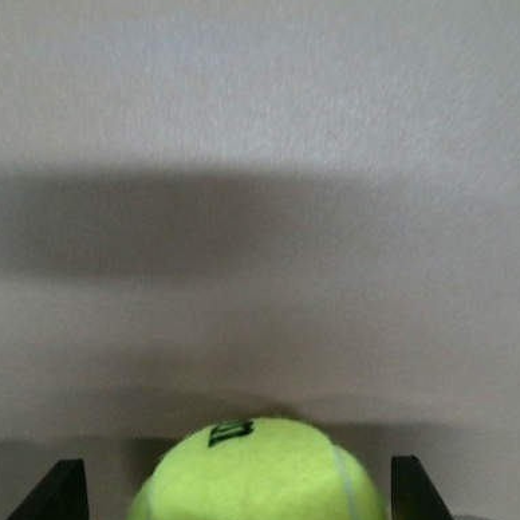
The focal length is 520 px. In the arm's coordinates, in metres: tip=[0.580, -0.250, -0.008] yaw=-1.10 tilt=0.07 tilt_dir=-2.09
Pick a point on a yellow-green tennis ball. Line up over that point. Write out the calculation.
Yellow-green tennis ball: at (257, 509)
Spot straight below the gripper: (239, 469)
Error right in the image ≈ 0.005 m
Error up in the image ≈ 0.012 m (as if seen from straight overhead; perspective puts the point's pixel below the landing spot)
Image right, in the arm's axes = (cos(yaw), sin(yaw)) = (cos(-1.10), sin(-1.10)) = (0.454, -0.891)
Image up, in the arm's axes = (-sin(yaw), cos(yaw)) = (0.891, 0.454)
Move = error right × image right + error up × image up = 0.005 × (0.454, -0.891) + 0.012 × (0.891, 0.454) = (0.013, 0.001) m
Target = tip + move = (0.580, -0.250) + (0.013, 0.001) = (0.593, -0.249) m
Length of the move = √(0.013² + 0.001²) = 0.013 m
Lined up already (within 0.02 m)? 0.013 < 0.02, so yes
